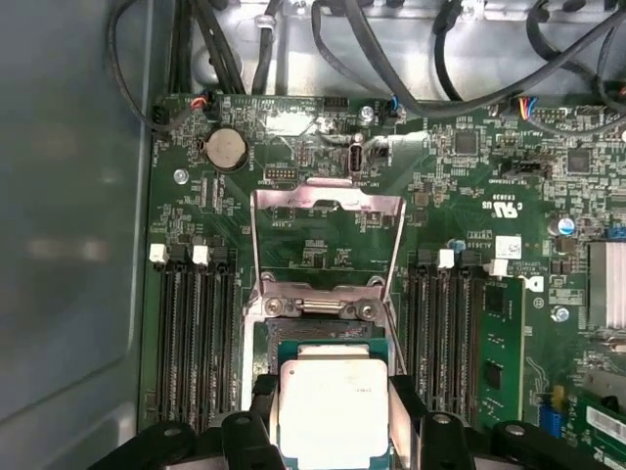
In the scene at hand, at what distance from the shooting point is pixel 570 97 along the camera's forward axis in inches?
8.25

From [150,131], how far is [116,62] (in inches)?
1.65

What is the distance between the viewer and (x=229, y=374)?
0.634 ft

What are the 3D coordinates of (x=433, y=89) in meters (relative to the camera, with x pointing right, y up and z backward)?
(0.068, 0.082, -0.213)

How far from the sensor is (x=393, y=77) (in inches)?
6.43

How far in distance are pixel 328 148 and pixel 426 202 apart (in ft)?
0.19

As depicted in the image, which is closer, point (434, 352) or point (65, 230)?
point (65, 230)

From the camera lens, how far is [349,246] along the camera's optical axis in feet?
0.65

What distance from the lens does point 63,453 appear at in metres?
0.14

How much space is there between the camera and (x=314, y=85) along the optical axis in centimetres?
21.5

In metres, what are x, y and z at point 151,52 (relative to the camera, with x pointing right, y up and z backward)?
(-0.082, 0.096, -0.198)

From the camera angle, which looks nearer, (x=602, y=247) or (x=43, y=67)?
(x=43, y=67)

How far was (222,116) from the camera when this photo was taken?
0.20 m

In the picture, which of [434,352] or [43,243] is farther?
[434,352]

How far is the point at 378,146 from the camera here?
199 millimetres

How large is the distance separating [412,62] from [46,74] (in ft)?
0.57

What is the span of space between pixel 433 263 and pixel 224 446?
5.22 inches
